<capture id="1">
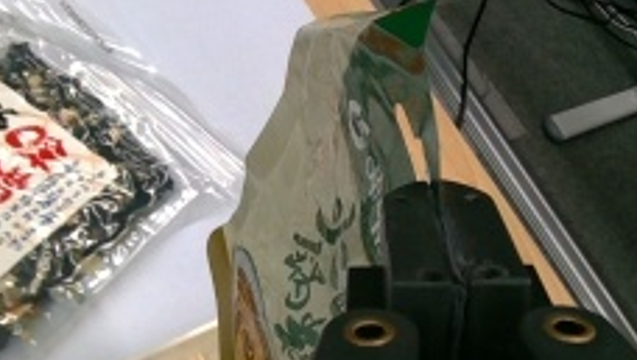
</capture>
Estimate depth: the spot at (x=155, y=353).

28.4 centimeters.

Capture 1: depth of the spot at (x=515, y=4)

167.4 centimeters.

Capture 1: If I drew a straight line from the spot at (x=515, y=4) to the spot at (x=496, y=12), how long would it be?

9.0 centimeters.

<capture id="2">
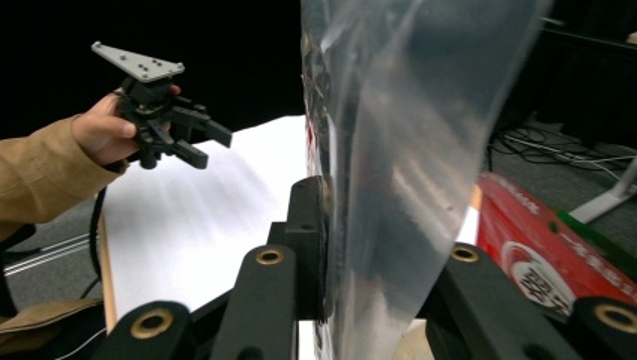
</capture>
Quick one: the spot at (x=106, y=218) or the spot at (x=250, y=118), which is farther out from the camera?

The spot at (x=250, y=118).

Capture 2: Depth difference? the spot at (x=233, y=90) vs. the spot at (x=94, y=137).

80.4 centimeters.

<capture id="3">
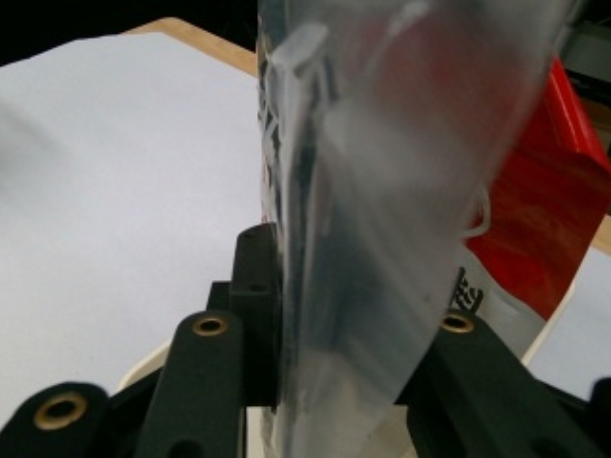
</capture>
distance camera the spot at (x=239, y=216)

37.7 centimeters.

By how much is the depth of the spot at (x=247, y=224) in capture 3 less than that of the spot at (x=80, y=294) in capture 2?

78.4 centimeters.

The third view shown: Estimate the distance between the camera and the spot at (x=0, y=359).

27.2 centimeters.

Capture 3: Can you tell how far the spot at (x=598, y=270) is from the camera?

35.9 centimeters.

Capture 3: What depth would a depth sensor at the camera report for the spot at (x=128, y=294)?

31.4 centimeters.

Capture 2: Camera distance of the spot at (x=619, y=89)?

161.5 centimeters.

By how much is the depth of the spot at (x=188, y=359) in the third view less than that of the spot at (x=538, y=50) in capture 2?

149.5 centimeters.

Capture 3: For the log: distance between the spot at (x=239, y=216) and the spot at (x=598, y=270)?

30.4 centimeters.

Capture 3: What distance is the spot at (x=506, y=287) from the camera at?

17.2 centimeters.

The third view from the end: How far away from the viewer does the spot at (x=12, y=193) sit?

33.3 centimeters.

